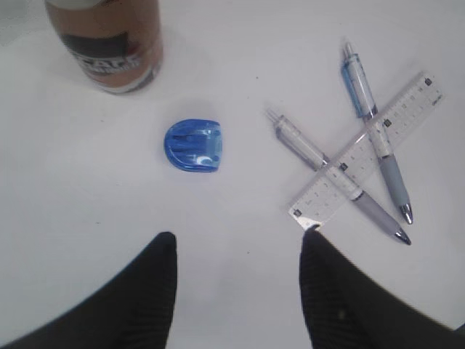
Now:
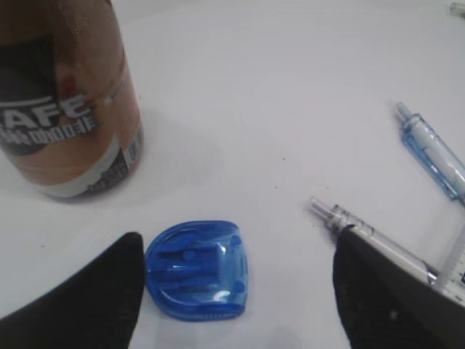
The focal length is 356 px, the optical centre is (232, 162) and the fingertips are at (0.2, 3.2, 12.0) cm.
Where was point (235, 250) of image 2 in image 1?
[216, 138]
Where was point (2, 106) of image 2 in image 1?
[95, 59]
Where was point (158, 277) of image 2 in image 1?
[172, 148]
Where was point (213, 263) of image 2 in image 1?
[202, 144]
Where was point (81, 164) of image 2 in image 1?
[129, 80]
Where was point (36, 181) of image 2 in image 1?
[101, 85]
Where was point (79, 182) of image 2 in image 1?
[126, 87]
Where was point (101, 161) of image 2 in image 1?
[140, 77]
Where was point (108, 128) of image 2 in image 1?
[147, 62]
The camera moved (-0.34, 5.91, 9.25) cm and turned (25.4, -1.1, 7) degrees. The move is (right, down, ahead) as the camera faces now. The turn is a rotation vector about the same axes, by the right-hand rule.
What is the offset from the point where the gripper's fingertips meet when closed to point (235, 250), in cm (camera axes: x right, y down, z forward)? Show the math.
In image 1: (216, 138)
Lens distortion: small
With the camera's turn undone = (216, 138) rotated by (-25.4, 1.1, -7) degrees = (229, 304)
Shift in y = 304 - 250 = 54 px
Pixels from centre = 304 - 162 = 142 px
Depth = (focal length · move down - pixels from centre · move ahead) / shift = (356 · 5.91 - 142 · 9.25) / 54 = (2103.96 - 1313.5) / 54 = 790.46 / 54 = 14.6 cm
Right of the camera = (x - centre x) · depth / focal length = (235 - 232) · 14.6 / 356 = 0.1 cm
Down from the camera = (y - centre y) · depth / focal length = (250 - 162) · 14.6 / 356 = 3.6 cm
From the fingertips = (right, down, depth) - fingertips = (0.1, 3.6, 14.6) - (0.2, 3.2, 12.0) = (-0.1, 0.4, 2.6) cm
If I closed now, would that point be between the fingertips? no
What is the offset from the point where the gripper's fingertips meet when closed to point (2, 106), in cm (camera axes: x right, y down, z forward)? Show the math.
In image 1: (95, 59)
Lens distortion: small
With the camera's turn undone = (95, 59) rotated by (-25.4, 1.1, -7) degrees = (104, 237)
Shift in y = 237 - 106 = 131 px
Pixels from centre = 237 - 162 = 75 px
Depth = (focal length · move down - pixels from centre · move ahead) / shift = (356 · 5.91 - 75 · 9.25) / 131 = (2103.96 - 693.75) / 131 = 1410.21 / 131 = 10.8 cm
Right of the camera = (x - centre x) · depth / focal length = (2 - 232) · 10.8 / 356 = -7.0 cm
Down from the camera = (y - centre y) · depth / focal length = (106 - 162) · 10.8 / 356 = -1.7 cm
From the fingertips = (right, down, depth) - fingertips = (-7.0, -1.7, 10.8) - (0.2, 3.2, 12.0) = (-7.2, -4.9, -1.2) cm
If I closed now, would that point be between the fingertips? no
